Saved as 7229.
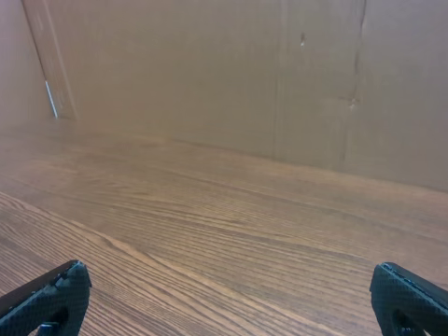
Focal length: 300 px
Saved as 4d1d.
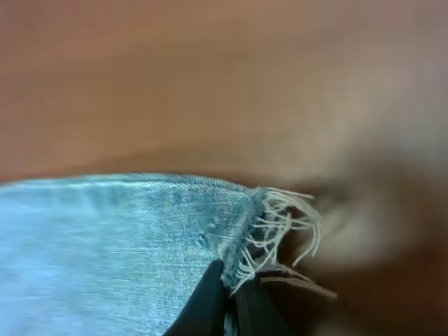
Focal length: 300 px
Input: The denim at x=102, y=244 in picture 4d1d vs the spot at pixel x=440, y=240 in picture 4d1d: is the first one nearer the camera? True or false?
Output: false
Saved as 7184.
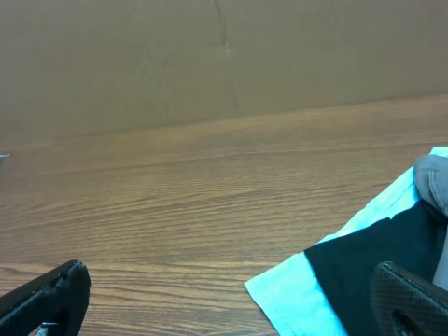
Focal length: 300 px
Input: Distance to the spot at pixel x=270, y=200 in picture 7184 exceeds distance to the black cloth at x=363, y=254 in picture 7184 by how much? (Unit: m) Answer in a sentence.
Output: Compared with the black cloth at x=363, y=254 in picture 7184, the spot at pixel x=270, y=200 in picture 7184 is farther from the lens by 0.108 m.
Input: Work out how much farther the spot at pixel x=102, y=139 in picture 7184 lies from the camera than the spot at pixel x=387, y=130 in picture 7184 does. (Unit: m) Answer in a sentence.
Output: Seen from the camera, the spot at pixel x=102, y=139 in picture 7184 lies further off than the spot at pixel x=387, y=130 in picture 7184 by about 0.196 m.
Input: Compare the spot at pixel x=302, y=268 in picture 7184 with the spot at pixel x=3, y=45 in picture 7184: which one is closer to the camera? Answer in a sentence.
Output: Comparing the spot at pixel x=302, y=268 in picture 7184 with the spot at pixel x=3, y=45 in picture 7184, the nearer to the camera is the spot at pixel x=302, y=268 in picture 7184.
